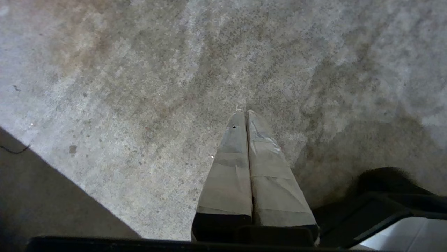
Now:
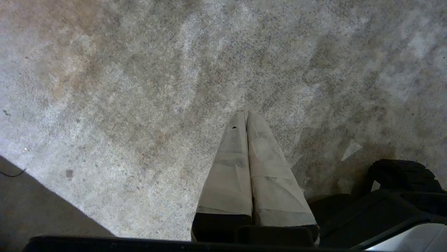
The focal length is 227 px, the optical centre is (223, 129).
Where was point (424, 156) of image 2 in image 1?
[419, 126]
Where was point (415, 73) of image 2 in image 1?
[404, 45]
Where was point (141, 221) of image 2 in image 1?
[142, 199]
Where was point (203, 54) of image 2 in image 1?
[206, 30]
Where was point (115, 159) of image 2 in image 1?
[118, 134]
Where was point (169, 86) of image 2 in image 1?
[174, 60]
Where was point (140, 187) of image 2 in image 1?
[142, 163]
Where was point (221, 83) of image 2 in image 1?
[222, 56]
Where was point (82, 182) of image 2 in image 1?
[85, 158]
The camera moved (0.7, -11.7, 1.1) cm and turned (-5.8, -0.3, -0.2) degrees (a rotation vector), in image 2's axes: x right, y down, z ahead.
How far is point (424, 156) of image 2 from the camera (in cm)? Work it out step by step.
Same point in image 1: (419, 126)
Lens distortion: small
With the camera's turn undone = (419, 126) rotated by (5.8, 0.3, 0.2) degrees = (422, 104)
Disparity in y = 104 − 156 = -52 px
Pixels from centre = 104 − 129 = -25 px
Depth = (focal length × move down − pixels from centre × move ahead) ÷ disparity = (227 × (-11.7) − (-25) × 1.1) ÷ (-52) = (-2655.9 − (-27.5)) ÷ (-52) = -2628.4 ÷ (-52) = 50.5 cm
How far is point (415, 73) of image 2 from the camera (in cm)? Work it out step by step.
Same point in image 1: (404, 45)
Lens distortion: small
With the camera's turn undone = (404, 45) rotated by (5.8, 0.3, 0.2) degrees = (414, 18)
Disparity in y = 18 − 73 = -55 px
Pixels from centre = 18 − 129 = -111 px
Depth = (focal length × move down − pixels from centre × move ahead) ÷ disparity = (227 × (-11.7) − (-111) × 1.1) ÷ (-55) = (-2655.9 − (-122.1)) ÷ (-55) = -2533.8 ÷ (-55) = 46.1 cm
